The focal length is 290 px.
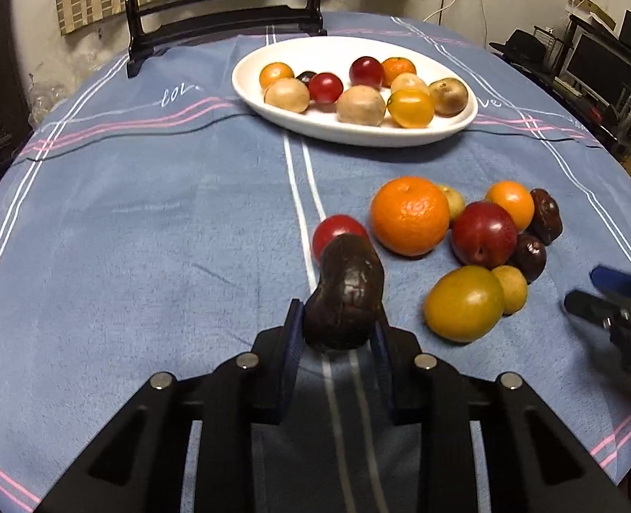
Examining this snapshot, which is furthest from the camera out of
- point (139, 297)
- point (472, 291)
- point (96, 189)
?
point (96, 189)

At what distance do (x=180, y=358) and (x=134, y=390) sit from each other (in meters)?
0.033

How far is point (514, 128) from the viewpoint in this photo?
258 mm

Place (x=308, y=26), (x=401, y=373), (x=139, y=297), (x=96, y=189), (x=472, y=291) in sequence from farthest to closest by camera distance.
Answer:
(x=308, y=26)
(x=96, y=189)
(x=139, y=297)
(x=472, y=291)
(x=401, y=373)

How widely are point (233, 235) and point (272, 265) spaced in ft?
0.105

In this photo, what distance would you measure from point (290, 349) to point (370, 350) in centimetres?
5.6

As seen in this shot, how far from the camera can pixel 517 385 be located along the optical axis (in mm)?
61

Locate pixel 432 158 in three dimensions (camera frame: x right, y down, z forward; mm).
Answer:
(99, -82, 219)

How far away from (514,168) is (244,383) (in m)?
0.280

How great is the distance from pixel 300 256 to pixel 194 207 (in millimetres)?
81

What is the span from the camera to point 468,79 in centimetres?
32.5

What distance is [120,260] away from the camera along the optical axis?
155mm

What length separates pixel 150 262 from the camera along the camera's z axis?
0.513 ft

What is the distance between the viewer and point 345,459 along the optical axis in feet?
0.345

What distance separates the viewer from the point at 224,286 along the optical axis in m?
0.151

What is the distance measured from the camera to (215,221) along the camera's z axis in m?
0.174

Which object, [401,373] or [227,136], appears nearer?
[401,373]

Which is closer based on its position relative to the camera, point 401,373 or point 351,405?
point 401,373

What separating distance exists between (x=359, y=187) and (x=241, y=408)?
0.162 metres

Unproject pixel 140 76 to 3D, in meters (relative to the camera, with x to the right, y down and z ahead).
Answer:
(-0.284, -0.272, 0.326)

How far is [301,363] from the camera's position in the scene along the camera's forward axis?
0.429ft

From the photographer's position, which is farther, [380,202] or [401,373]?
[380,202]

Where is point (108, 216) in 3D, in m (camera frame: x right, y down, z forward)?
(-0.155, -0.026, 0.173)
